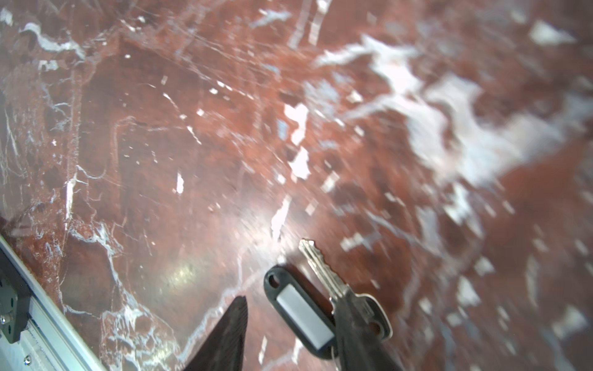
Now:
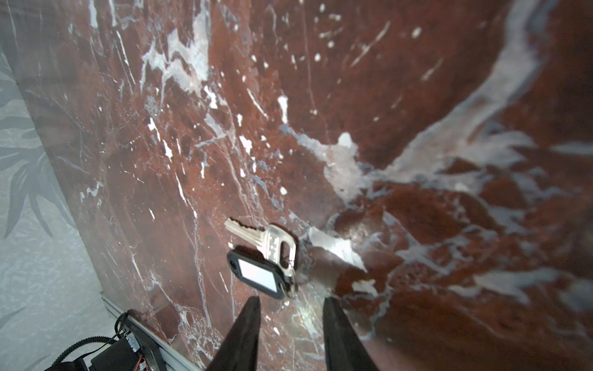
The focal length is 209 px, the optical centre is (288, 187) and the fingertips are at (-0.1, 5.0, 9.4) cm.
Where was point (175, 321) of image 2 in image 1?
[104, 303]
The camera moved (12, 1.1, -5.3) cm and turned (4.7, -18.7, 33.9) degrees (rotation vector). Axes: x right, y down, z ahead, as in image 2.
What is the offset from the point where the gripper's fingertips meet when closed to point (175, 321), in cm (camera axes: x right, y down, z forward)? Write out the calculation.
Same point in image 1: (104, 303)
Lens distortion: small
Without the rotation = (104, 303) rotated by (-4.7, 18.7, -33.9) degrees = (276, 365)
Disparity in x = 276 - 175 = 101 px
Pixels from centre = 276 - 288 = -12 px
Depth = (focal length * move right - pixels from centre * move ahead) / disparity = (209 * 12 - (-12) * (-5.3)) / 101 = (2508 - 63.6) / 101 = 2444.4 / 101 = 24.2 cm
Right of the camera: about -13.1 cm
Down from the camera: about 14.6 cm
Offset = (right, down, depth) - fingertips = (-13.1, 14.6, 24.2) - (-0.1, 5.0, 9.4) = (-13.0, 9.6, 14.8) cm
Would closing now pinch that exact spot? no
